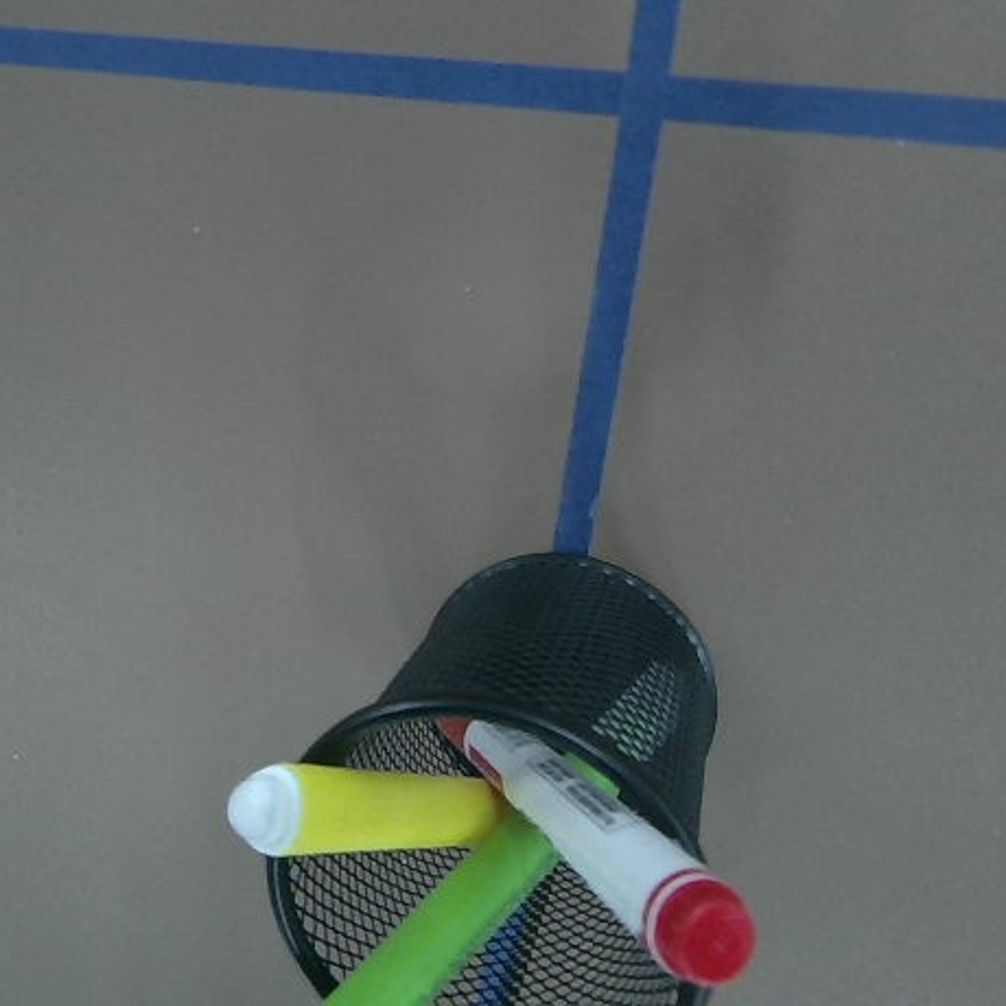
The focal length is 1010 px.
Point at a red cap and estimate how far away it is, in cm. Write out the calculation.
Pixel: (703, 939)
Edge pixels: (668, 969), (741, 896)
Apparent span = √((741 - 668)² + (969 - 896)²) = 103 px
True span ≈ 1.5 cm
Depth = focal length · true span / apparent span = 1010 · 1.5 / 103 = 14.7 cm
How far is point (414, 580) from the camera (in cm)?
29.1
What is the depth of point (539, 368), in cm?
26.4
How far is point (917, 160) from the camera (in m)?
0.226
